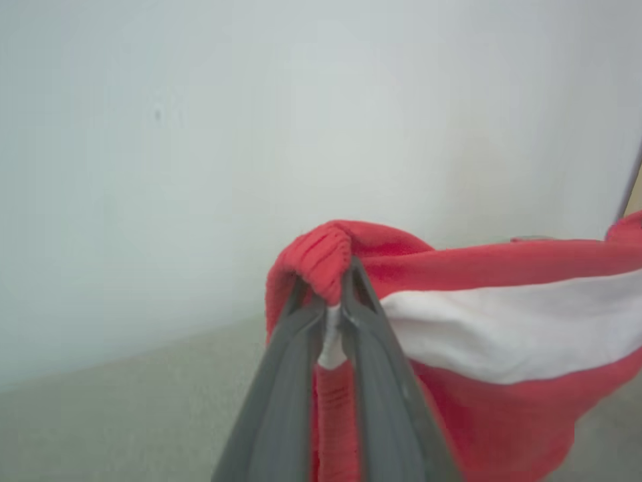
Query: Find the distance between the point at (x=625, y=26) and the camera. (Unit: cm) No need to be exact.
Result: About 82 centimetres.
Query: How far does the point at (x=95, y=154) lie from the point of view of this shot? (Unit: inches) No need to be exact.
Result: About 16 inches.
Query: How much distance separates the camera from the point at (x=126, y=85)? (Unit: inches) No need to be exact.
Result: About 16 inches.
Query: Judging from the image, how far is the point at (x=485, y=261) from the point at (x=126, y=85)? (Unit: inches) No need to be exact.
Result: About 18 inches.
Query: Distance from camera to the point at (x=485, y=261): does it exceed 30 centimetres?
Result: No.
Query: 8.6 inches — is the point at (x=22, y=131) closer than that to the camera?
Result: No.
